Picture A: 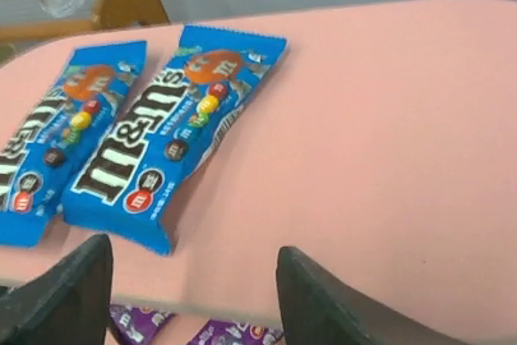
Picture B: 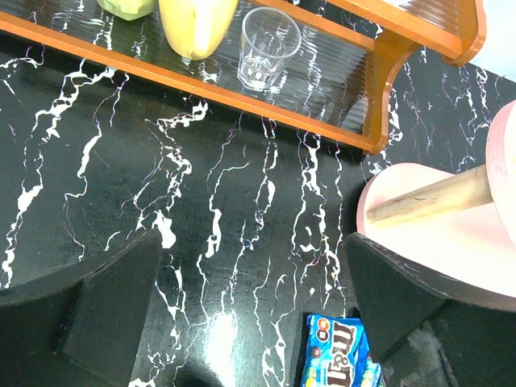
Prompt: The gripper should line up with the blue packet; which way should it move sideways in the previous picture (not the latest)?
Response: left

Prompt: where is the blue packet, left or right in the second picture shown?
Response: right

